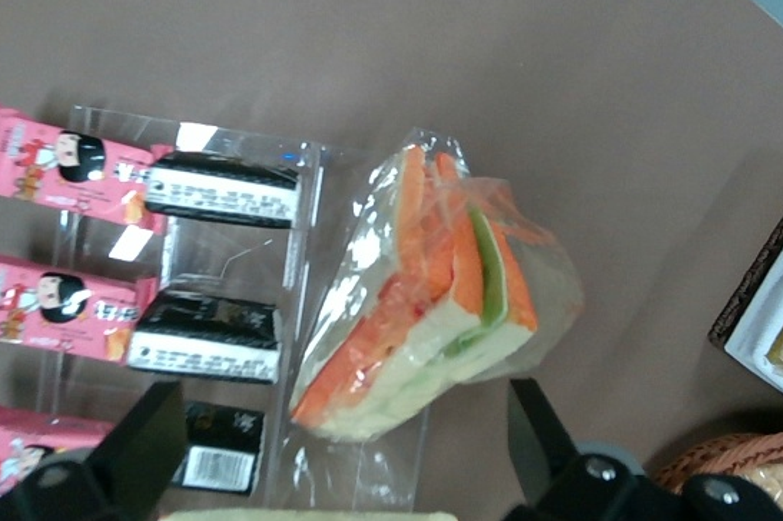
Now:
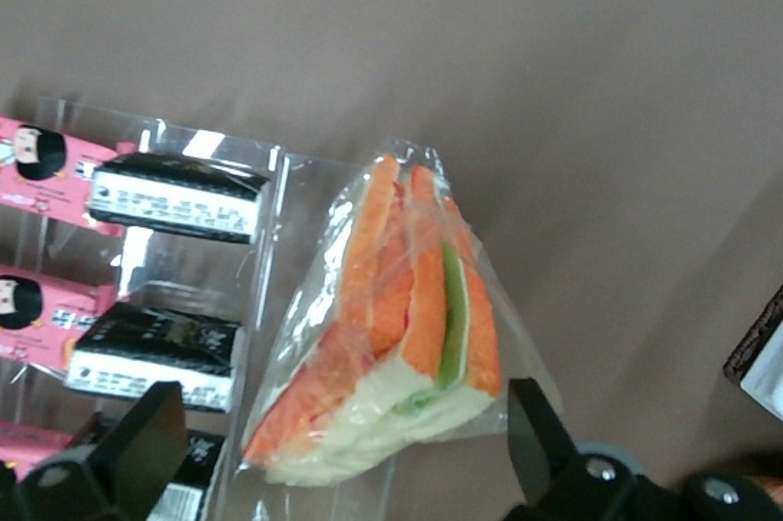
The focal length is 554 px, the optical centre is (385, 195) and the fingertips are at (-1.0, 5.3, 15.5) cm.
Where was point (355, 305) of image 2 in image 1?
[411, 259]
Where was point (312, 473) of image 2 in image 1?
[356, 426]
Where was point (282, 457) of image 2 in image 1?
[333, 410]
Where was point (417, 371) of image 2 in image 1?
[466, 311]
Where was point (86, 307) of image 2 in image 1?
[127, 299]
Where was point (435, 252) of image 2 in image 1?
[467, 222]
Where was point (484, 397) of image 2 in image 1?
[524, 332]
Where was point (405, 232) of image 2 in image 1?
[439, 206]
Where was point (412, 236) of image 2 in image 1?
[446, 209]
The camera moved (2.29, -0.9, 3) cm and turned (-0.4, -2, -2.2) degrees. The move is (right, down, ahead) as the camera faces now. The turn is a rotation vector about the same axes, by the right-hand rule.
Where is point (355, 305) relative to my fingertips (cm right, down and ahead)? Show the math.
Same point in image 1: (411, 259)
Lens distortion: small
With the camera's turn undone = (411, 259) rotated by (0.4, 2, 2.2) degrees = (428, 257)
Shift in x = 428 - 355 = 73 px
Pixels from centre = 428 - 385 = 43 px
Depth = (focal length * move right - pixels from centre * move ahead) / shift = (554 * 2.29 - 43 * 3) / 73 = (1268.66 - 129) / 73 = 1139.66 / 73 = 15.6 cm
Right of the camera = (x - centre x) * depth / focal length = (355 - 385) * 15.6 / 554 = -0.8 cm
Down from the camera = (y - centre y) * depth / focal length = (305 - 195) * 15.6 / 554 = 3.1 cm
Offset = (right, down, depth) - fingertips = (-0.8, 3.1, 15.6) - (-1.0, 5.3, 15.5) = (0.2, -2.2, 0.1) cm
Would closing now pinch that exact spot? no
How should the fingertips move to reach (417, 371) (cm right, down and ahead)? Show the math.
Same point in image 1: (466, 311)
Lens distortion: small
With the camera's turn undone = (466, 311) rotated by (0.4, 2, 2.2) degrees = (481, 311)
Shift in x = 481 - 417 = 64 px
Pixels from centre = 481 - 385 = 96 px
Depth = (focal length * move right - pixels from centre * move ahead) / shift = (554 * 2.29 - 96 * 3) / 64 = (1268.66 - 288) / 64 = 980.66 / 64 = 15.3 cm
Right of the camera = (x - centre x) * depth / focal length = (417 - 385) * 15.3 / 554 = 0.9 cm
Down from the camera = (y - centre y) * depth / focal length = (371 - 195) * 15.3 / 554 = 4.9 cm
Offset = (right, down, depth) - fingertips = (0.9, 4.9, 15.3) - (-1.0, 5.3, 15.5) = (1.9, -0.4, -0.2) cm
Would closing now pinch that exact spot? yes
